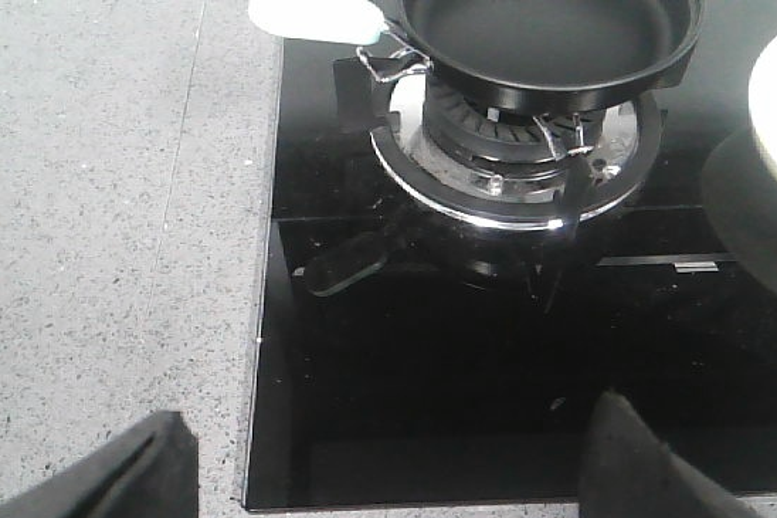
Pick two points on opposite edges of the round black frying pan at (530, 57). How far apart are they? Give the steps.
Actual size ≈ 12.7 cm
Edge pixels: (431, 57), (688, 57)
Size in pixels = 688 - 431 = 257 px
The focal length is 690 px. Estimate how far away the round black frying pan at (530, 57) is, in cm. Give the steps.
Distance from the camera = focal length * actual size / size in pixels = 690 * 12.7 / 257 = 34.1 cm
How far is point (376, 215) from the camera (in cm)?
40.1
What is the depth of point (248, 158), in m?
0.428
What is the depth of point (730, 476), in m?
0.316
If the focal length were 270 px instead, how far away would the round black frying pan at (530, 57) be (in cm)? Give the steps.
Distance from the camera = focal length * actual size / size in pixels = 270 * 12.7 / 257 = 13.3 cm
